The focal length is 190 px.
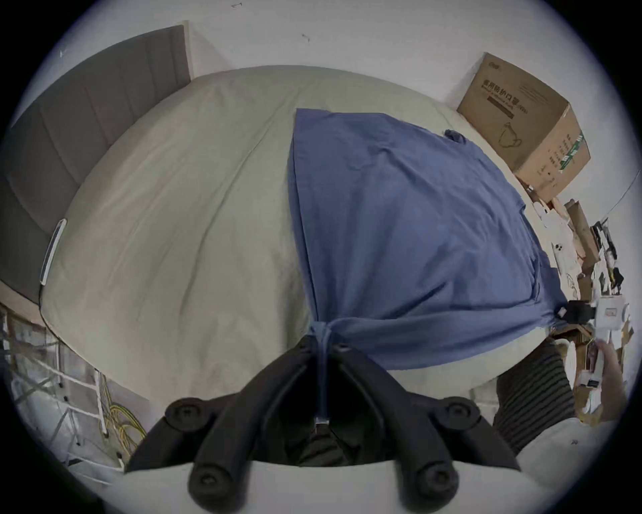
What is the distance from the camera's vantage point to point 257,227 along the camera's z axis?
191mm

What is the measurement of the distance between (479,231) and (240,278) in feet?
1.10

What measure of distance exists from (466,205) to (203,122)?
53.0cm

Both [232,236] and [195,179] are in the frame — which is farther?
[195,179]

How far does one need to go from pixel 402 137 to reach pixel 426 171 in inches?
4.17

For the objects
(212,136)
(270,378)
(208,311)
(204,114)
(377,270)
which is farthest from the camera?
(204,114)

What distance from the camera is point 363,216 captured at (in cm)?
20.5

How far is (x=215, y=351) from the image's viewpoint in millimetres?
136

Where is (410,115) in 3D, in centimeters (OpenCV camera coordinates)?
(25.6, -41.1, 41.0)

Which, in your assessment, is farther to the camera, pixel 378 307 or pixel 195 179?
pixel 195 179

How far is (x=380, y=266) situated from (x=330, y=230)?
0.06 m

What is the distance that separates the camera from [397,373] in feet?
0.50

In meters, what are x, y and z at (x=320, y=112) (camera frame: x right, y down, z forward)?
(-0.002, -0.305, 0.324)

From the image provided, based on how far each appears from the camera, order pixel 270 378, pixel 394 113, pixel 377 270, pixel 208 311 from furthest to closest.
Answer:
pixel 394 113, pixel 377 270, pixel 208 311, pixel 270 378

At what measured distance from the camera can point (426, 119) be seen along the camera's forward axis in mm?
428

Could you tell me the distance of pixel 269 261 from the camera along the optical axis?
0.582ft

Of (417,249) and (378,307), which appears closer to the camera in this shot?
(378,307)

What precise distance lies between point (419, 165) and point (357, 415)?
1.114 feet

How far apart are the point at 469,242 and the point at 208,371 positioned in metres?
0.34

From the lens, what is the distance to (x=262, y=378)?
0.215 ft

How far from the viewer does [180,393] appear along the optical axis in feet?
0.37

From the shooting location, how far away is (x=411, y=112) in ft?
1.42

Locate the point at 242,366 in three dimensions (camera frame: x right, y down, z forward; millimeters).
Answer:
(-66, 91, 135)
